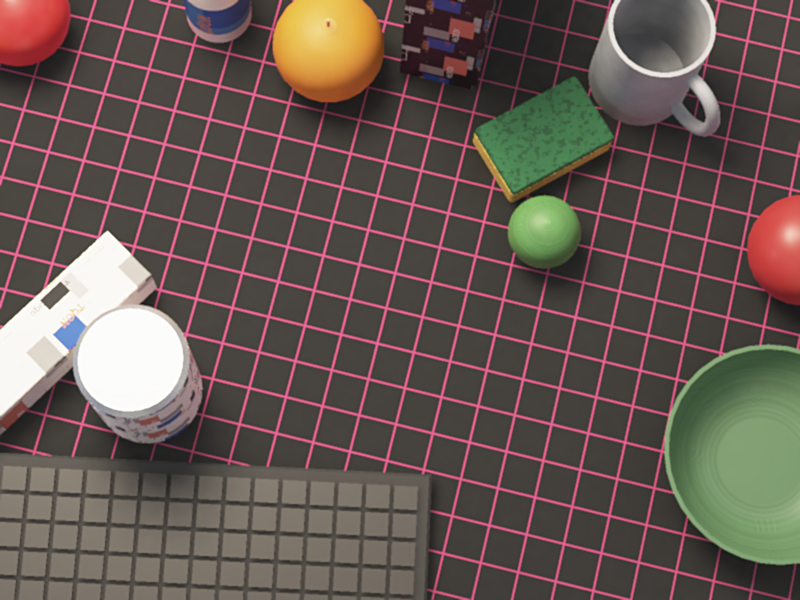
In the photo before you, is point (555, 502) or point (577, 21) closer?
point (555, 502)

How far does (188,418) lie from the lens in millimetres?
1165

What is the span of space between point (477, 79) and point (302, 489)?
325 millimetres

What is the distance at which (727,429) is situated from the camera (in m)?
1.193

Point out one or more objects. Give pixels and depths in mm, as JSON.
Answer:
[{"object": "keyboard", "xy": [209, 531], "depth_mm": 1154}, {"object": "can", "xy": [138, 373], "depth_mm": 1081}]

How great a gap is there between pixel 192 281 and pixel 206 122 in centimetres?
12.0

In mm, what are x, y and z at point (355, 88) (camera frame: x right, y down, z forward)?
(-31, -149, 1204)

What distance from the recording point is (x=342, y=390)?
1195mm

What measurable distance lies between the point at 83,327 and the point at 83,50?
0.221m

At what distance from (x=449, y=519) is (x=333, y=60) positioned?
1.075 ft

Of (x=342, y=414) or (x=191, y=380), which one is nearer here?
(x=191, y=380)

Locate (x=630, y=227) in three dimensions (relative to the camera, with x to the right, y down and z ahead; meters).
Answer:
(0.166, -0.052, 1.230)

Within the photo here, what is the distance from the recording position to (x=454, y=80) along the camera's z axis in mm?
1242

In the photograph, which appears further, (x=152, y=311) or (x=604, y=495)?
(x=604, y=495)

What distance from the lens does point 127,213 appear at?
1.221 metres

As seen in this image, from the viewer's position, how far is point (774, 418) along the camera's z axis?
3.922 ft

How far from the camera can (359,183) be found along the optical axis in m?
1.232

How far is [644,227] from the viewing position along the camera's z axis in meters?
1.230
